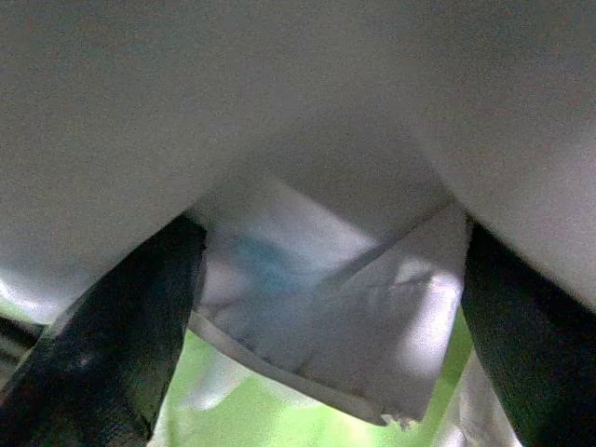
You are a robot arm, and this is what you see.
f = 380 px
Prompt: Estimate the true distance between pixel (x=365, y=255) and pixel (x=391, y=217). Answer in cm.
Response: 1.2 cm

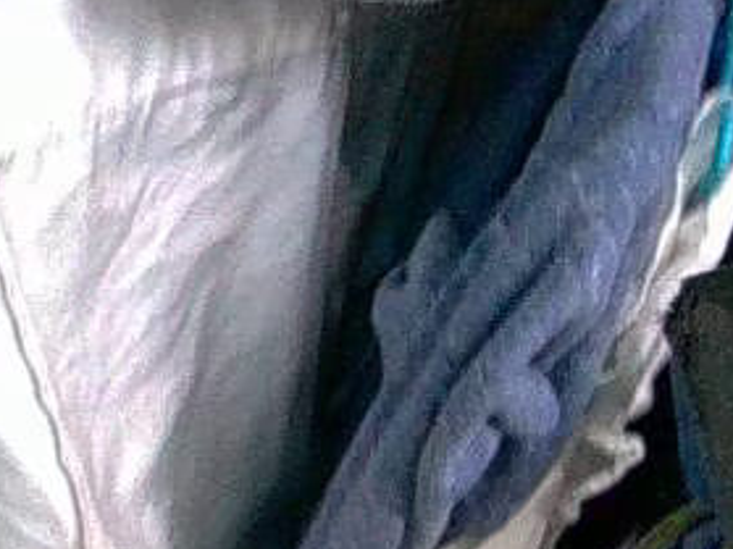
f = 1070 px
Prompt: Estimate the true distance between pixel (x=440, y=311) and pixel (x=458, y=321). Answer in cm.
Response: 1.3 cm

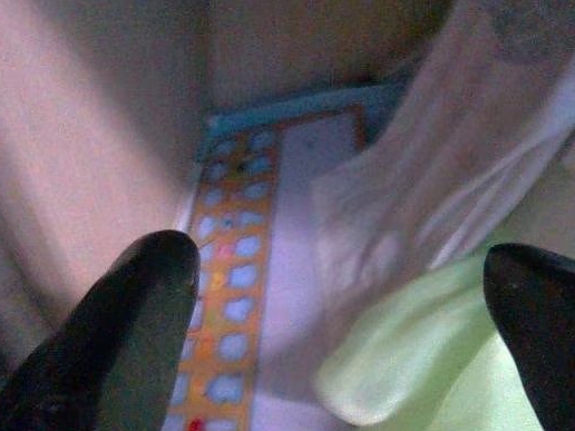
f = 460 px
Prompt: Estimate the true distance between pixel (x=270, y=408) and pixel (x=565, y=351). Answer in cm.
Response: 33.4 cm

